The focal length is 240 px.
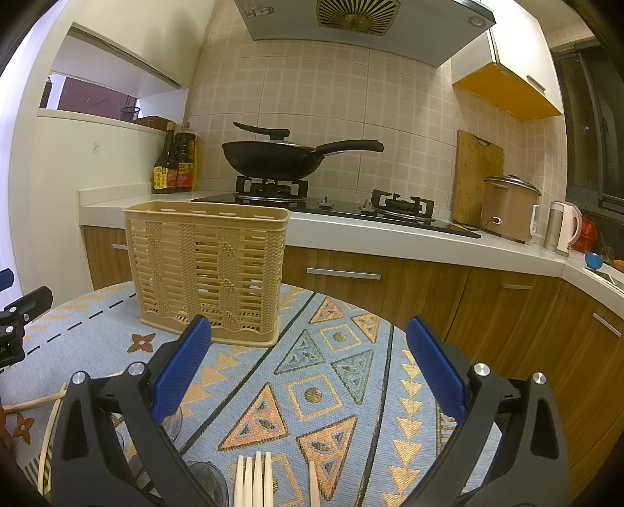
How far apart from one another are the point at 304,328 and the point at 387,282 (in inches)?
9.31

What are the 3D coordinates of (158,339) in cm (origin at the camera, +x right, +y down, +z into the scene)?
(-17.8, 10.1, 22.7)

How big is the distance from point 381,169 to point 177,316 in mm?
957

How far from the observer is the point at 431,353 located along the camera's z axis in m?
0.081

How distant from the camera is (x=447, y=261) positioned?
1.432 ft

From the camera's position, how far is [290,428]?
15.9 cm

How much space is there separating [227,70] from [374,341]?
1194mm

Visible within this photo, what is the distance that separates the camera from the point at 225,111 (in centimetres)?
88.2

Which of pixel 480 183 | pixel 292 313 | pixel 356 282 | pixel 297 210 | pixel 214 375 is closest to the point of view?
pixel 214 375

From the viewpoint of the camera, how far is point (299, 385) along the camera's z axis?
209 mm

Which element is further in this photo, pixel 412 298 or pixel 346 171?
pixel 346 171

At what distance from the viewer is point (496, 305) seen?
48.7 cm

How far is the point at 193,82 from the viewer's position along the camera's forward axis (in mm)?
825

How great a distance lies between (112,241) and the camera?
440mm

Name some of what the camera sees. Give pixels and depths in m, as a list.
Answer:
- table (343,389): 0.208 m
- rice cooker (506,209): 0.671 m

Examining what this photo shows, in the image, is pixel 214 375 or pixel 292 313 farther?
pixel 292 313

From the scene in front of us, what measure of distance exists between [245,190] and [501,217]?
94.6 cm

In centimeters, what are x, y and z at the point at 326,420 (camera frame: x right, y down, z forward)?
(1.4, 14.4, 17.0)
